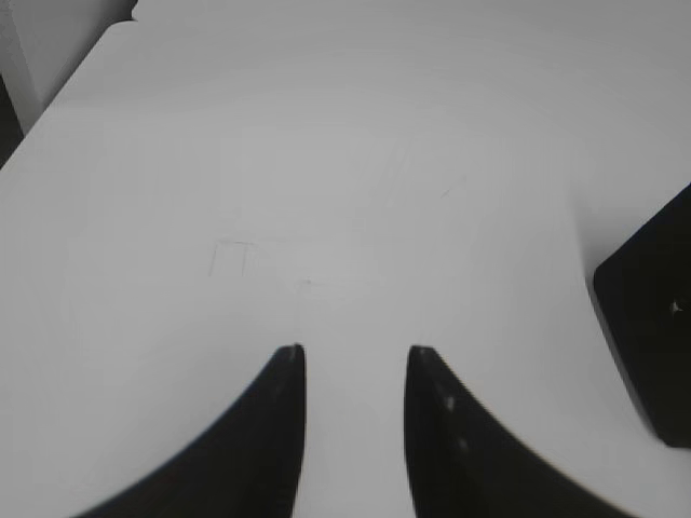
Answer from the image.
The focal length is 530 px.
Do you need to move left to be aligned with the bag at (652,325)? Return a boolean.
False
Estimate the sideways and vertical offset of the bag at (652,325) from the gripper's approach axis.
18.4 cm right, 8.9 cm down
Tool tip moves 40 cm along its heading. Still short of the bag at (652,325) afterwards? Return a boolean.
False
